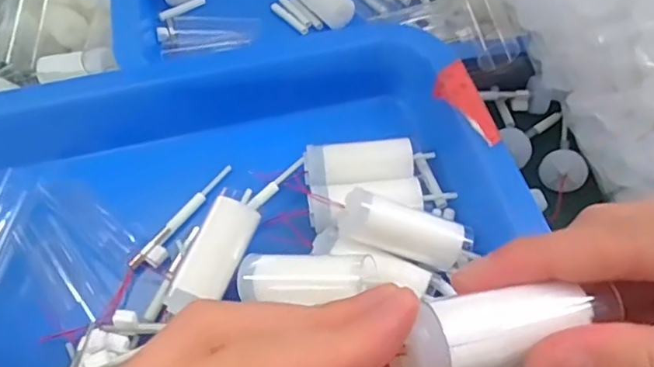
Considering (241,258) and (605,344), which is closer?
(605,344)

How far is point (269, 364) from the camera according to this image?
0.113 m

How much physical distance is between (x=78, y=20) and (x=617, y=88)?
29.8cm

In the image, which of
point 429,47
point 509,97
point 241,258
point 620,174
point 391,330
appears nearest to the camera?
point 391,330

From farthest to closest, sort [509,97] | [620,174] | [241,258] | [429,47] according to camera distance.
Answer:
1. [509,97]
2. [429,47]
3. [620,174]
4. [241,258]

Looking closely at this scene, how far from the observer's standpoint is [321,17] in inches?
13.71

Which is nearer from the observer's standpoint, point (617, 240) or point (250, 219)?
point (617, 240)

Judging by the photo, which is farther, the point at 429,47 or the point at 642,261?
the point at 429,47

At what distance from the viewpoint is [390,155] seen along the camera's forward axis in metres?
0.262

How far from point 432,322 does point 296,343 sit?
34mm

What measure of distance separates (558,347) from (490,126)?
13.8 cm

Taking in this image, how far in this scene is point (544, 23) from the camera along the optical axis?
27.8cm

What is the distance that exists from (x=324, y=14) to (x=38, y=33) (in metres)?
0.173

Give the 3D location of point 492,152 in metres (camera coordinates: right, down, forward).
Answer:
(0.070, -0.013, 0.247)

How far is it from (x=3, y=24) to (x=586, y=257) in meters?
0.340

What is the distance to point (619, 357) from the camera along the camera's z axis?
5.18 inches

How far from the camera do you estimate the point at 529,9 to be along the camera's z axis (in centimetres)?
28.7

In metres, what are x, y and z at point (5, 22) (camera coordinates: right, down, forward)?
(-0.189, -0.095, 0.340)

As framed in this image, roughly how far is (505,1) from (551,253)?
0.647 ft

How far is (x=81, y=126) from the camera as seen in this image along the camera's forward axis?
27.6cm

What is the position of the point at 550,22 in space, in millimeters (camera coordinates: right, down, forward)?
(105, -76, 275)

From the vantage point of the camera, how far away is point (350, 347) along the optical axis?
0.121m

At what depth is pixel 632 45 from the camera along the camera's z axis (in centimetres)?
25.1
